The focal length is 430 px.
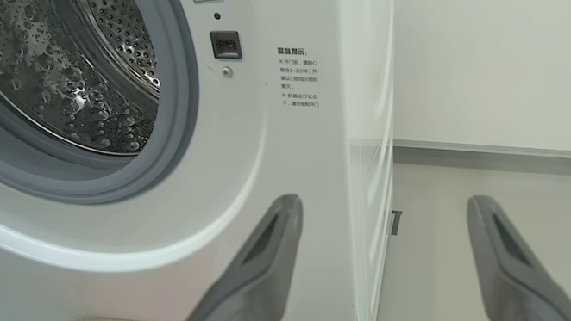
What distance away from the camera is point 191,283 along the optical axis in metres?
0.47

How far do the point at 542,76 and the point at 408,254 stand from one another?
1.613ft

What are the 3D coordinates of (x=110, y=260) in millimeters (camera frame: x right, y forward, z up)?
(-190, 496, -112)

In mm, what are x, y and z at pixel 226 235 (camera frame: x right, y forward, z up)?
(-56, 417, -73)

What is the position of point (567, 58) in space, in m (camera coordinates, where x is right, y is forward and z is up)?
(0.588, 0.818, 0.223)

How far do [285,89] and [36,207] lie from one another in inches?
12.97

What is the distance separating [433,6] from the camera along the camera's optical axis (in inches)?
34.33

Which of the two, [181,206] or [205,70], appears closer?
[205,70]

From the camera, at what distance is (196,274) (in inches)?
18.07

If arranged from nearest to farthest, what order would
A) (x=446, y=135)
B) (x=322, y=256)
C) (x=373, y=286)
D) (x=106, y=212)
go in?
(x=322, y=256)
(x=106, y=212)
(x=373, y=286)
(x=446, y=135)

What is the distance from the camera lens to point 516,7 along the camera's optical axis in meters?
0.81

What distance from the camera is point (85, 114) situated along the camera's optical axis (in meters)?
0.74

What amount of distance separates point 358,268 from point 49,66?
1.966 feet

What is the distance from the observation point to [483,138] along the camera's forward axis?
958 millimetres

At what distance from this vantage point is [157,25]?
1.172 ft

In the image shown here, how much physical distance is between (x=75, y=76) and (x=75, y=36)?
0.09 meters

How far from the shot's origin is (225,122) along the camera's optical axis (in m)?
0.39

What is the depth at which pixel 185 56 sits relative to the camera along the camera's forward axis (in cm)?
36.6

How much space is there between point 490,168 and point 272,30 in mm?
907

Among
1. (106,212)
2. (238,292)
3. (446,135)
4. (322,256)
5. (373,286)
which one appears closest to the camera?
(238,292)

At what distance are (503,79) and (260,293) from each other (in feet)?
3.15

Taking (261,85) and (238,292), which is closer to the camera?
(238,292)

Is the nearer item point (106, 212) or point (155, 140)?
point (155, 140)
